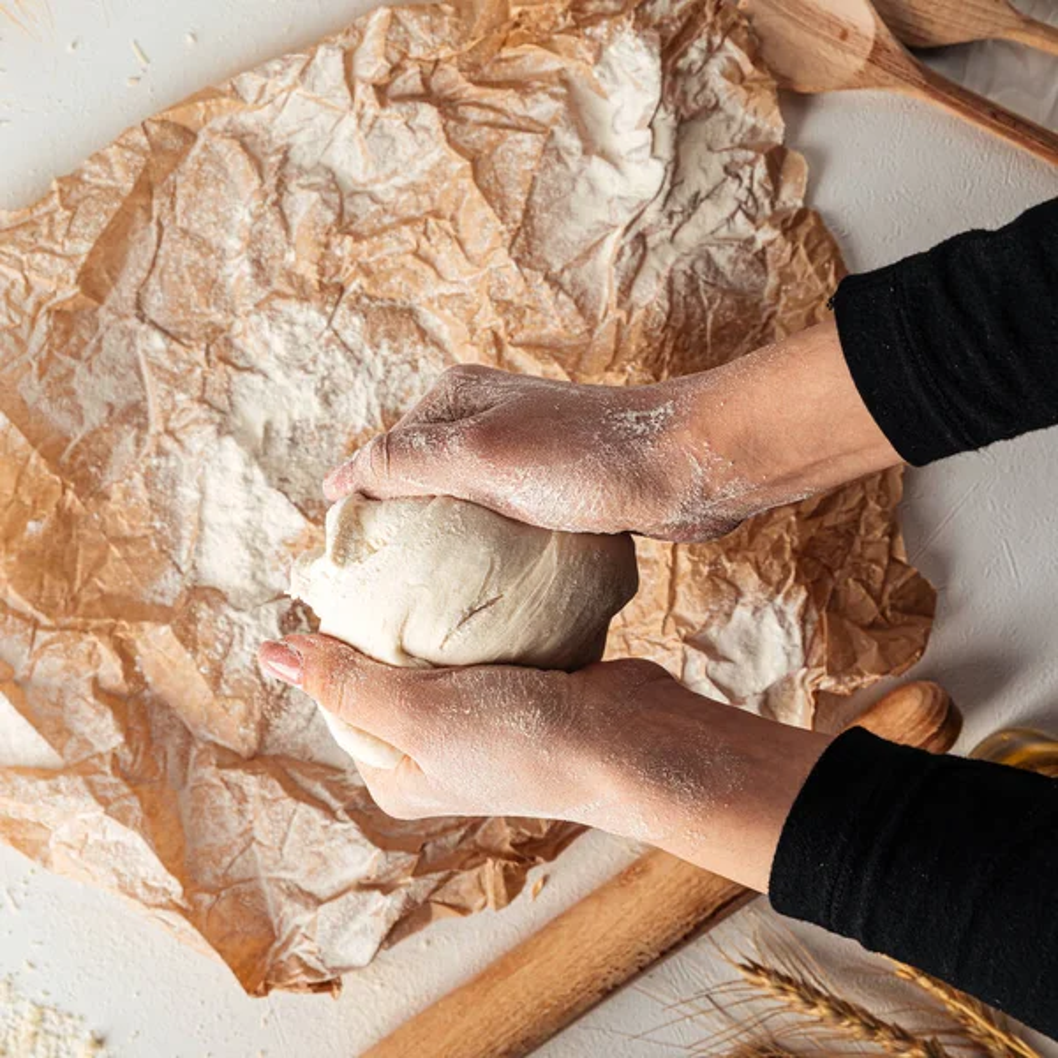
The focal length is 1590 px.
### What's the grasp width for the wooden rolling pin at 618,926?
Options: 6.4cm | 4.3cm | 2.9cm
4.3cm

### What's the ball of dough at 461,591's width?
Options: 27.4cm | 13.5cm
13.5cm

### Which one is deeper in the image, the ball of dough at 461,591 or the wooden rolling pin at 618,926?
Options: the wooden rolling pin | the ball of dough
the wooden rolling pin

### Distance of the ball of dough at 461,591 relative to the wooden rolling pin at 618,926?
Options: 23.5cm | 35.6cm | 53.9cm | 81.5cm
23.5cm

